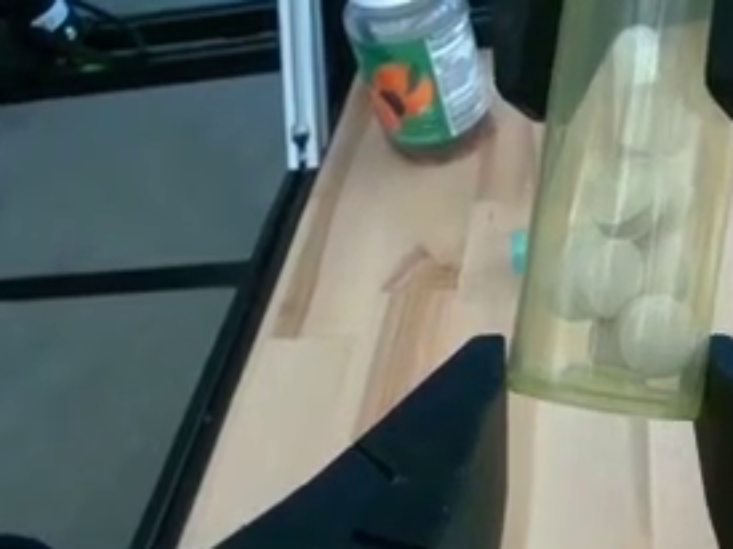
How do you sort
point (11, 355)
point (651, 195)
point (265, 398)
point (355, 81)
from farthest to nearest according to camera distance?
1. point (11, 355)
2. point (355, 81)
3. point (265, 398)
4. point (651, 195)

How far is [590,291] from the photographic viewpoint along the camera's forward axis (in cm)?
8.9

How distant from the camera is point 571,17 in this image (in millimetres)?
92

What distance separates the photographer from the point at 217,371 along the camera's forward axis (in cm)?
42.7

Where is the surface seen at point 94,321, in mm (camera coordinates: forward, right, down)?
(1751, -493, 84)

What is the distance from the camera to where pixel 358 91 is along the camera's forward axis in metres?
0.560

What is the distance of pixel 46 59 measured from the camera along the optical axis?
65.2 centimetres

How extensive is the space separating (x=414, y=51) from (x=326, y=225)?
10.5cm

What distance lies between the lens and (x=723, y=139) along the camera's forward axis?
8.7cm

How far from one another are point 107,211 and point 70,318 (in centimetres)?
31.1

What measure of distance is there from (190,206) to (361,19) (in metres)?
1.518

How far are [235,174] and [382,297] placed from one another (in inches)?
61.25

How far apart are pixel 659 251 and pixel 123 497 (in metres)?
1.423

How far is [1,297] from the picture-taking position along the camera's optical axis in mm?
1885

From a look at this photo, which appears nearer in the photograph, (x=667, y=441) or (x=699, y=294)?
(x=699, y=294)

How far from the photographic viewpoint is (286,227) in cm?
48.7

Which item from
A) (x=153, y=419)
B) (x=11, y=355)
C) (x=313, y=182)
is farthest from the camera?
(x=11, y=355)

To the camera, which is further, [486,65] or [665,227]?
[486,65]

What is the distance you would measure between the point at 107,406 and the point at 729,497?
1.565m

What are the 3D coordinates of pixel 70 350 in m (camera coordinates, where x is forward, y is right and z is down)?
(1.709, -0.521, 0.134)

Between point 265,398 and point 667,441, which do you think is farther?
point 265,398

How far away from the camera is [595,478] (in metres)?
0.326

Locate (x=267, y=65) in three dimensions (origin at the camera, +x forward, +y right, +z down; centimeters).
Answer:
(61.4, -6.5, -14.5)
